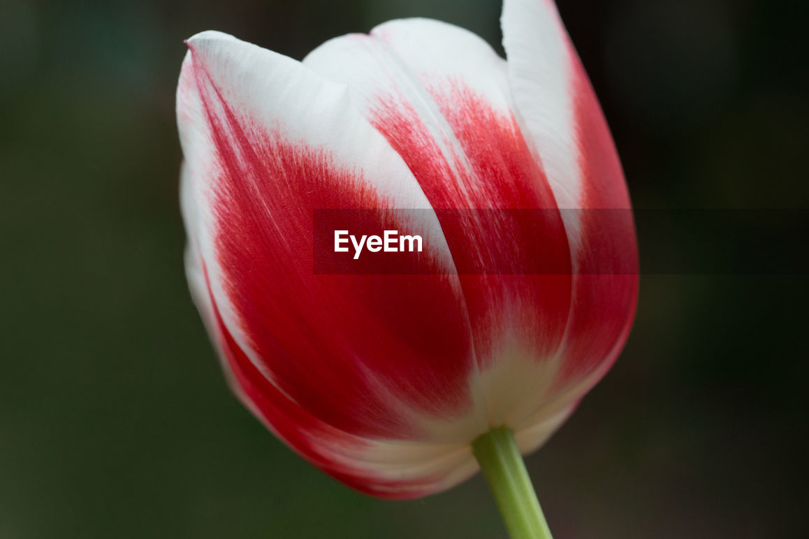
- Q: distance between the point at (406, 391) and the outer petal at (302, 319)? No need to be exact.
- 16 millimeters
- Distance of the outer petal at (302, 319) from the lens?
[A] 142 millimeters
[B] 82 millimeters
[C] 47 millimeters
- [A] 142 millimeters
- Tell me how far into the scene the flower bud shape sits, measured from the camera.
[A] 69 millimeters
[B] 144 millimeters
- [B] 144 millimeters
